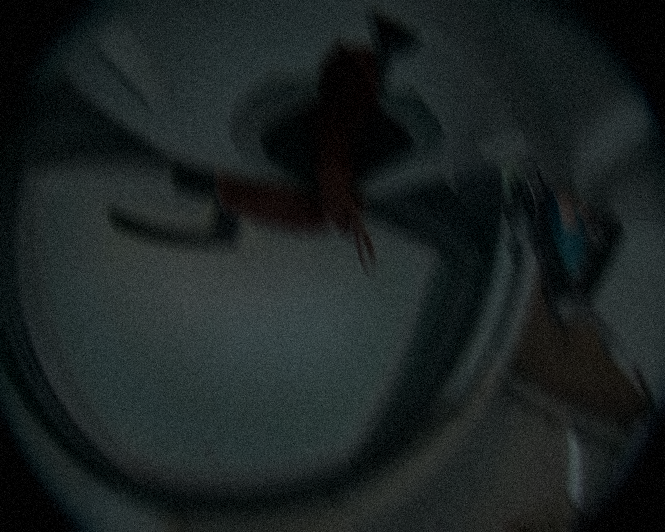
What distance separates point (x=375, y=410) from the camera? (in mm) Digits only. 358
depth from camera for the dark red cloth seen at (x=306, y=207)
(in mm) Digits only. 94
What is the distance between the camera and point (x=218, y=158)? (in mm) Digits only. 48
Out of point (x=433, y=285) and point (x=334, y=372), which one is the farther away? point (x=433, y=285)
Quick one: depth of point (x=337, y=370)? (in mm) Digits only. 256
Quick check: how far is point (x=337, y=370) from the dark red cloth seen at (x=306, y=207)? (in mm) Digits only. 274
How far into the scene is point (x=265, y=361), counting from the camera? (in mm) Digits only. 193
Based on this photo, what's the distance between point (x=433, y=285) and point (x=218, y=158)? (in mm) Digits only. 390
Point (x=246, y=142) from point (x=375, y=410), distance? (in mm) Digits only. 572
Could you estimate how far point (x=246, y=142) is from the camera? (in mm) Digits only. 42
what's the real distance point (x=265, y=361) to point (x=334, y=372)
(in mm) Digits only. 127
